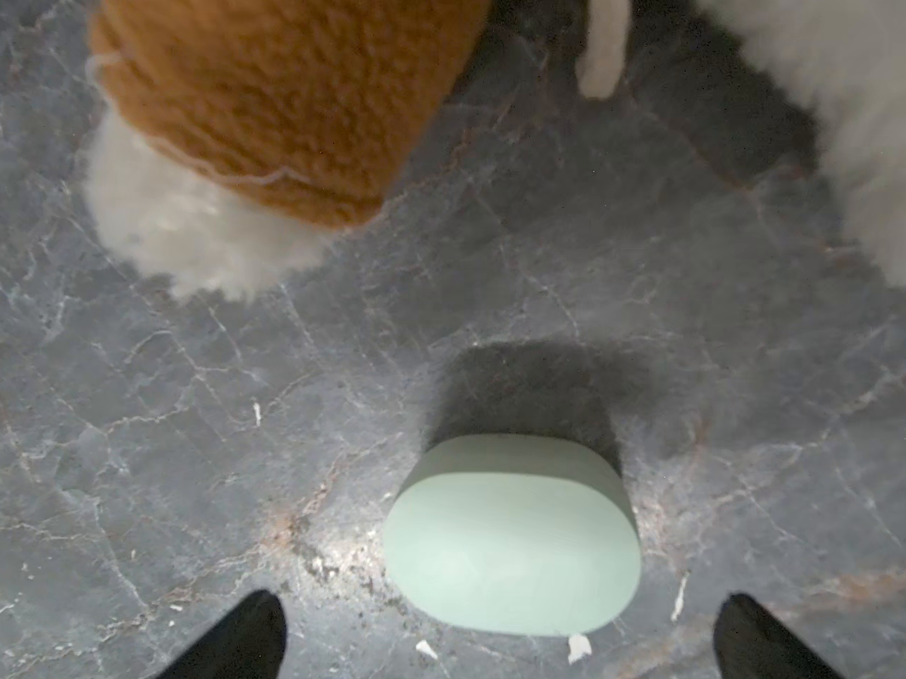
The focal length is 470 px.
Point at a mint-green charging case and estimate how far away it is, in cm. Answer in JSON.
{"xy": [511, 542], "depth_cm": 10.6}
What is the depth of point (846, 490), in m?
0.118
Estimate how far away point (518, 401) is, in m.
0.122
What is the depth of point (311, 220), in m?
0.072
